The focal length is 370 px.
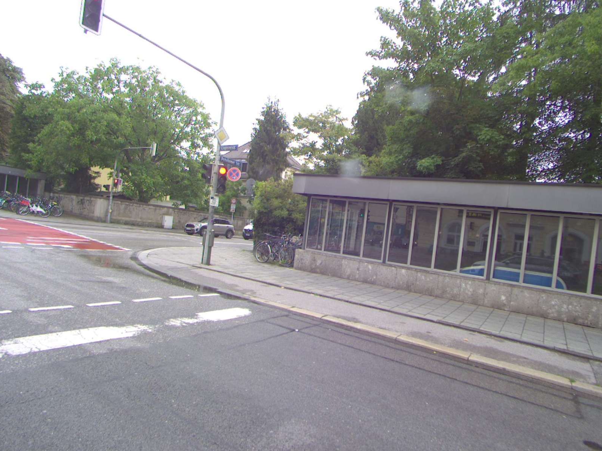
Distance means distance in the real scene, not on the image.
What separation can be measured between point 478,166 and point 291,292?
652 centimetres

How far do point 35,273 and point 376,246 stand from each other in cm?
1119

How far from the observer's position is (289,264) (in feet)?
42.0

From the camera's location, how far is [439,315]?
760cm

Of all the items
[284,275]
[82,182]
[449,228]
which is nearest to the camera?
[284,275]

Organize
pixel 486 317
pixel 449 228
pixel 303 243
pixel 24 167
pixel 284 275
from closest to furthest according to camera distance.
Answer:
pixel 486 317 < pixel 284 275 < pixel 303 243 < pixel 449 228 < pixel 24 167

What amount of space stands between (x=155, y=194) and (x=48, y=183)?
36.4ft

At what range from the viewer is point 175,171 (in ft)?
106

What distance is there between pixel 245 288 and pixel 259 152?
134 feet

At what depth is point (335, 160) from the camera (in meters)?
25.0

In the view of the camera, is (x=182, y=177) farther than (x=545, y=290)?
Yes

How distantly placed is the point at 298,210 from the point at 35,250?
9941 millimetres

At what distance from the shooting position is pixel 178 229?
3425 centimetres

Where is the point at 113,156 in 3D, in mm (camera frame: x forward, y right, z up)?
(29107, -14065, 4973)

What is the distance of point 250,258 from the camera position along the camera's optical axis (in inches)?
582

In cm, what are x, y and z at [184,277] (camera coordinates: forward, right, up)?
(927, -284, -124)

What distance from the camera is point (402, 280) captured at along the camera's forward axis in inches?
405

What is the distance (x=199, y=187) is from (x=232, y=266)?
24096mm

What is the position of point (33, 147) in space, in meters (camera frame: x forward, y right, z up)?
(29.70, -20.20, 5.68)

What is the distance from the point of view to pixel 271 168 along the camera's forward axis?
48.4m

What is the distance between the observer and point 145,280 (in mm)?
8412

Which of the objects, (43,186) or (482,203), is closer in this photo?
(482,203)

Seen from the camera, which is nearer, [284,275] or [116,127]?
[284,275]
